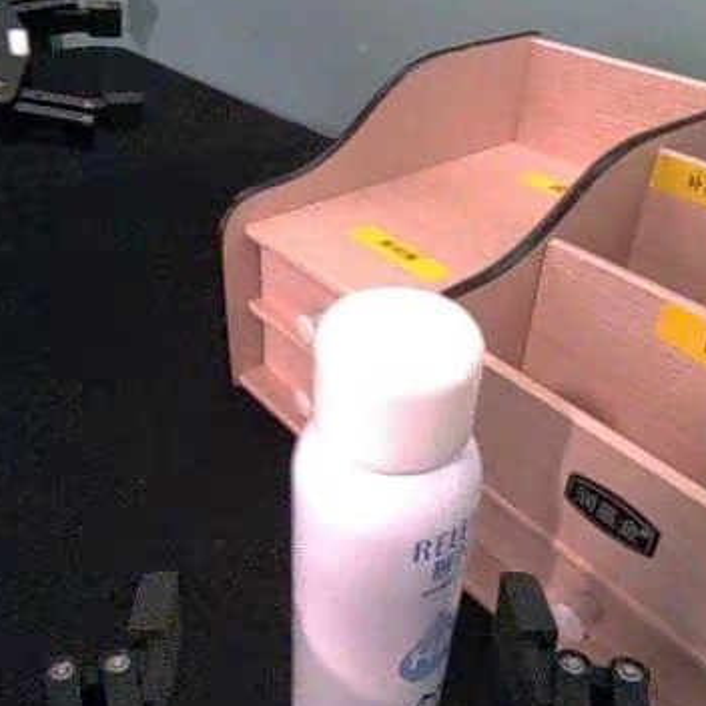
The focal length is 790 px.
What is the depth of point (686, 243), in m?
0.30
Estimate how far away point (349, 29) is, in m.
0.60
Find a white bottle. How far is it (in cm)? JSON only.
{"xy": [384, 456], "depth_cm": 16.0}
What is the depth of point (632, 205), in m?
0.31
